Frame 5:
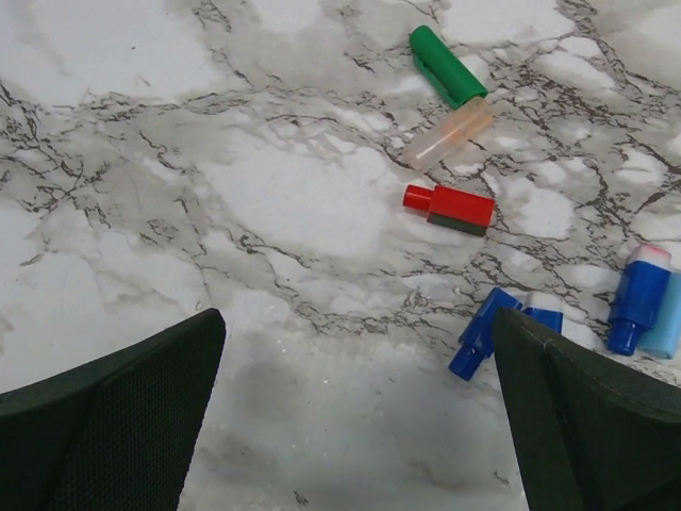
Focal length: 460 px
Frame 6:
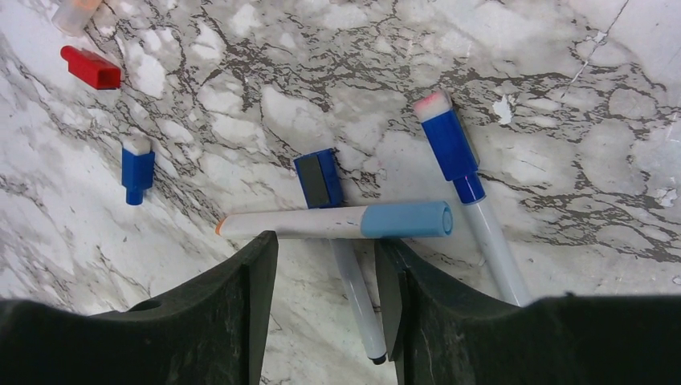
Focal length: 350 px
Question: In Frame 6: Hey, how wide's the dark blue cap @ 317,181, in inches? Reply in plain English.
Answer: The dark blue cap @ 317,181 is approximately 0.6 in in width.

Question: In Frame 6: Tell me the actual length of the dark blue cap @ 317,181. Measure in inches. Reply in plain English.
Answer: Lengthwise, the dark blue cap @ 317,181 comes in at around 0.9 in.

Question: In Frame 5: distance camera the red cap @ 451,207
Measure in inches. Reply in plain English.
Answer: By my estimate, the red cap @ 451,207 is 6.8 in from the camera.

